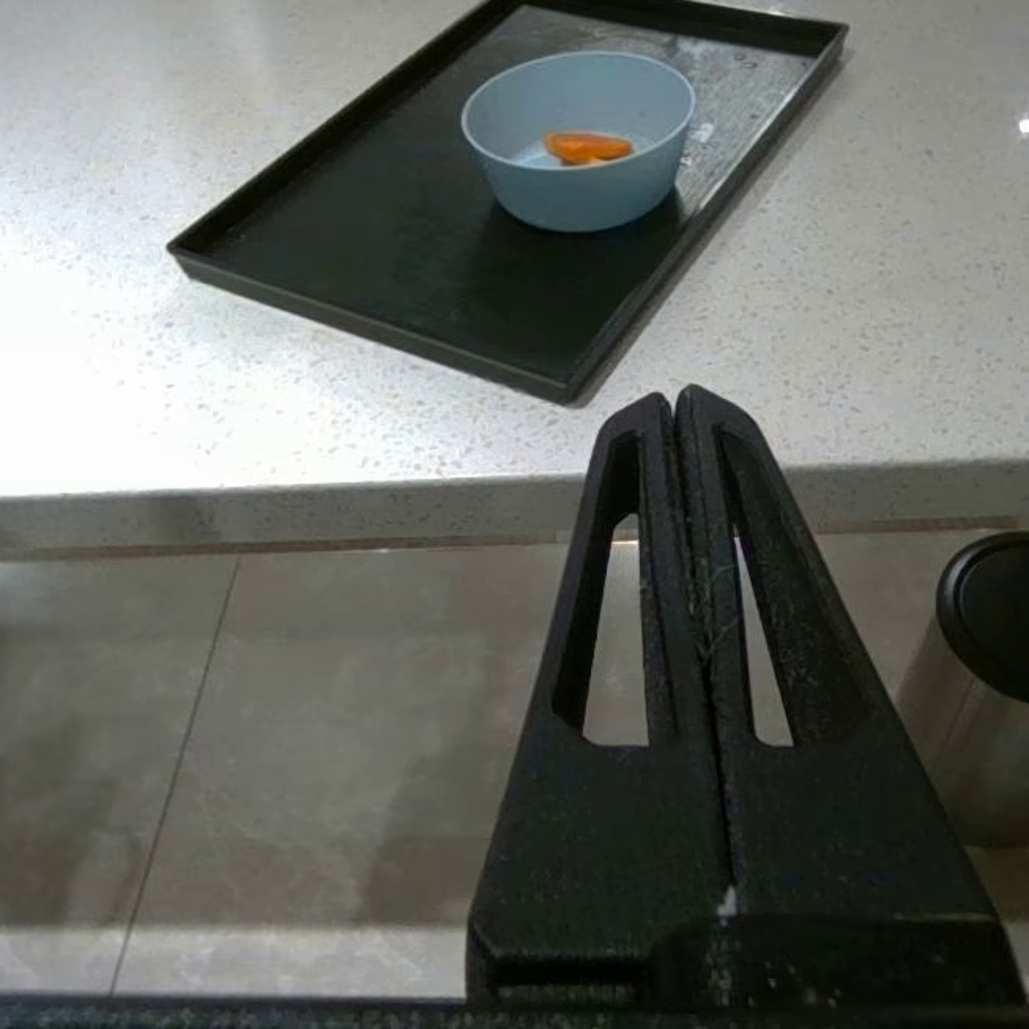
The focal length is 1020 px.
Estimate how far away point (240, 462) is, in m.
0.43
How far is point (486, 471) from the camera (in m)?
0.42
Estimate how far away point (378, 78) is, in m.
0.66
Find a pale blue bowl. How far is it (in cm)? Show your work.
Pixel: (609, 93)
Edge pixels: (467, 141), (686, 141)
Apparent span = 686 - 467 = 219 px
True span: about 11.7 cm
Distance from the camera = focal length * true span / apparent span = 1020 * 11.7 / 219 = 54.5 cm
